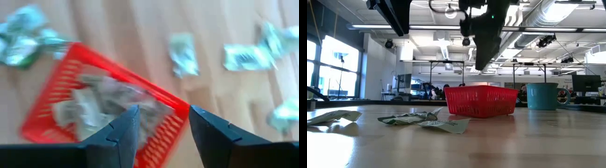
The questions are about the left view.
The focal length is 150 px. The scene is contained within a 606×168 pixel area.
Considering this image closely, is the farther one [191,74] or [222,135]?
[191,74]

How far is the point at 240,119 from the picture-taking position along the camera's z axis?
0.760 ft

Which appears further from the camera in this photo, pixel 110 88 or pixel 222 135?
pixel 110 88

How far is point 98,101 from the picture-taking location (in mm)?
189

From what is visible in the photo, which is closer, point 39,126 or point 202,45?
point 39,126

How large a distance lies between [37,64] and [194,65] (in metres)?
0.22

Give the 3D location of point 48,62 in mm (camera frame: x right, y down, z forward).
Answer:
(-143, -31, 208)

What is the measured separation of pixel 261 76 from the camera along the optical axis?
0.23m

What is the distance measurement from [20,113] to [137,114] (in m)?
0.21

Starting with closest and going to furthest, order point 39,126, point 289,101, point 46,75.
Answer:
point 39,126
point 46,75
point 289,101

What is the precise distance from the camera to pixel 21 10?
0.664ft

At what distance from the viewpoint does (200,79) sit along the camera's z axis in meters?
0.23

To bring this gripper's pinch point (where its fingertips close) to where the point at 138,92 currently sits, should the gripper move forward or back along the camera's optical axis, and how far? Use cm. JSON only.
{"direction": "forward", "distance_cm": 8.9}

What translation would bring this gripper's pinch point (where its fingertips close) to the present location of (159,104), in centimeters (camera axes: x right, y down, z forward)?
(0.0, 0.7, 8.8)

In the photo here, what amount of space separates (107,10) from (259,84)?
0.835 ft

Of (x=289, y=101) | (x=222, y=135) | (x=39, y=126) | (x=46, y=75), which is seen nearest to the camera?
(x=222, y=135)

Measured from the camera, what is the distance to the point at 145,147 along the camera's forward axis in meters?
0.21

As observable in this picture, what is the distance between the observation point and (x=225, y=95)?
22.9 centimetres

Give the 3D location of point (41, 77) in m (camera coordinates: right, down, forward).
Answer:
(-0.153, -0.010, 0.207)

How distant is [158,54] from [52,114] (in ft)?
0.52

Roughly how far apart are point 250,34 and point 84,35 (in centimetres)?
24.8

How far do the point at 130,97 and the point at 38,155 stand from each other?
0.16m

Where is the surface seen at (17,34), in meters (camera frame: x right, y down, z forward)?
(-0.177, -0.066, 0.198)

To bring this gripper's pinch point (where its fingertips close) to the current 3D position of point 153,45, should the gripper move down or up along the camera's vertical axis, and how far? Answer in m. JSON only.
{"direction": "up", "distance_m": 0.074}

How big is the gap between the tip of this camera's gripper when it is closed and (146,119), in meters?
0.09

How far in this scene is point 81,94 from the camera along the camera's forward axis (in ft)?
0.61

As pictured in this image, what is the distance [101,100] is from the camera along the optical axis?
0.19m
